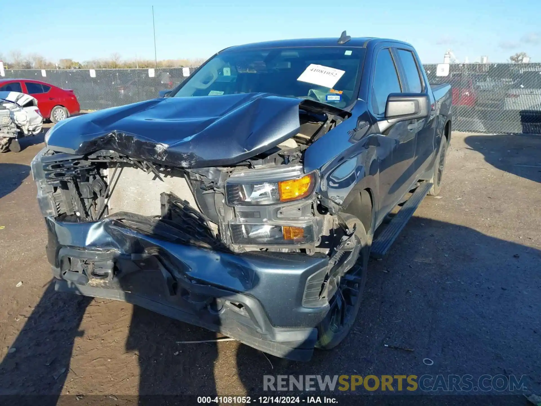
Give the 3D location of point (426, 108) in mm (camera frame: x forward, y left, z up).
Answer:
(3326, -1192, 719)

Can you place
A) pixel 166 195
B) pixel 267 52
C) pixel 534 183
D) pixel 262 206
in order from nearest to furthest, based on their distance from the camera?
pixel 262 206 < pixel 166 195 < pixel 267 52 < pixel 534 183

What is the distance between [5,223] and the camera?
5.72 meters

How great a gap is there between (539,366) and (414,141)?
7.85 ft

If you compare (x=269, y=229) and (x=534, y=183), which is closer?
(x=269, y=229)

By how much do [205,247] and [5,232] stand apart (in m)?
4.13

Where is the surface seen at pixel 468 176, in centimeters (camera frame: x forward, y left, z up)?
(805, -366, 49)

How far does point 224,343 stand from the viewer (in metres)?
3.12

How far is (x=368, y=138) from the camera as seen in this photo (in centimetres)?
321

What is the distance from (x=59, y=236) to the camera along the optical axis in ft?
9.32

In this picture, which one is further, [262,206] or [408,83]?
[408,83]

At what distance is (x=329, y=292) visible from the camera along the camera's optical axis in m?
2.57

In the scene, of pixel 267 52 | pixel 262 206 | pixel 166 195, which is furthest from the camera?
pixel 267 52

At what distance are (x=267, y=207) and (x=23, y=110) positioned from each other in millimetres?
10926

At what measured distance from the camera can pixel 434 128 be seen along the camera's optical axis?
5492mm

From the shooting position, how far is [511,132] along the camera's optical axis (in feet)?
43.5

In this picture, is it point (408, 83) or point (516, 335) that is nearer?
point (516, 335)

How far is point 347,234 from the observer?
8.98 feet

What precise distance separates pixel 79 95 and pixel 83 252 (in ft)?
64.8

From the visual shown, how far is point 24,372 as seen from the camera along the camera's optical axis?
288cm

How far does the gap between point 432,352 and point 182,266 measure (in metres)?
1.84

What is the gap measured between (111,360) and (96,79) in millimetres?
18869

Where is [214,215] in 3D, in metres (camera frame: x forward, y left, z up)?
(2.53, 0.32, -0.07)
